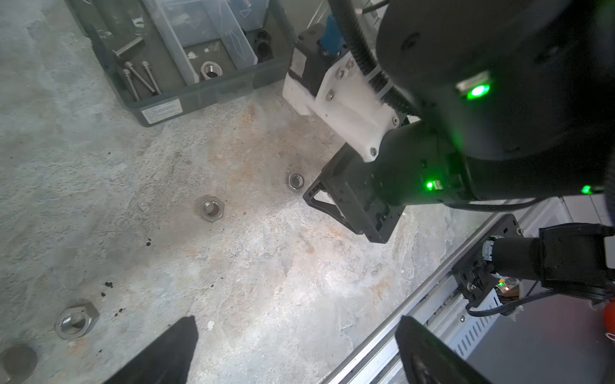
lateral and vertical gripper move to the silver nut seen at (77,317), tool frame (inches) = left: 8 / down: 3
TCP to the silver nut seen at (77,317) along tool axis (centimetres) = 7
